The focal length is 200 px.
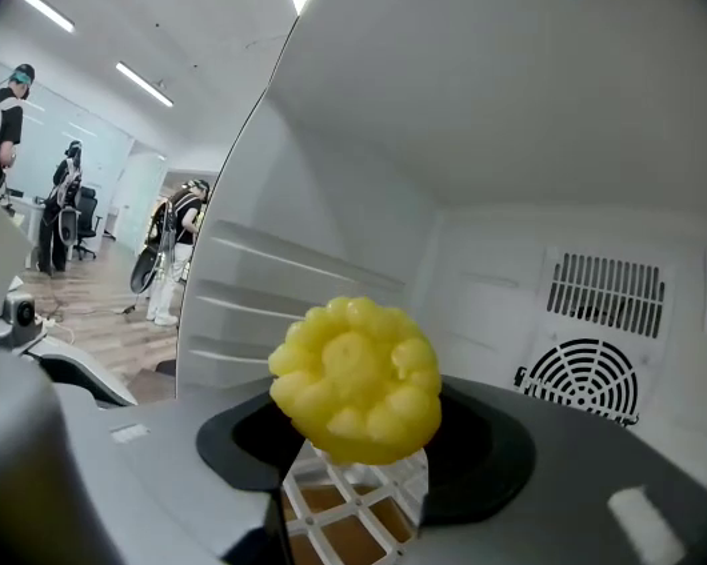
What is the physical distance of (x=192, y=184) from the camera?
5.277 ft

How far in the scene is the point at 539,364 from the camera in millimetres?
109

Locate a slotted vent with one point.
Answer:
(608, 292)

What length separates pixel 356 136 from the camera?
5.17 inches

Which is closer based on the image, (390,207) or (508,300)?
(508,300)

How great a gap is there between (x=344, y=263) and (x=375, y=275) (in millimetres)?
35

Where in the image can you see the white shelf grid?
[344,513]

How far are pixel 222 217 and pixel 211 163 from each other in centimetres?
428.8

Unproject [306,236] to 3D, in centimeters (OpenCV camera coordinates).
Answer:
(-3.6, -3.5, 14.9)

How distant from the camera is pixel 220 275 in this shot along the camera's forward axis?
0.124 m

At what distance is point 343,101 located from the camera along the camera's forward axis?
0.334ft

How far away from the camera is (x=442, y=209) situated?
0.198 metres

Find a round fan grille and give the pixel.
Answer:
(580, 381)

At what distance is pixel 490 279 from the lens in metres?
0.158

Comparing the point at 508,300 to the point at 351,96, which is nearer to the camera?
the point at 351,96

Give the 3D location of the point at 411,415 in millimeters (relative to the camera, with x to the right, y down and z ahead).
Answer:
(21, 51, 68)

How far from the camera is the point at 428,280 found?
211 mm

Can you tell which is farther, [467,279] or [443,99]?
[467,279]

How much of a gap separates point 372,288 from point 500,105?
167mm
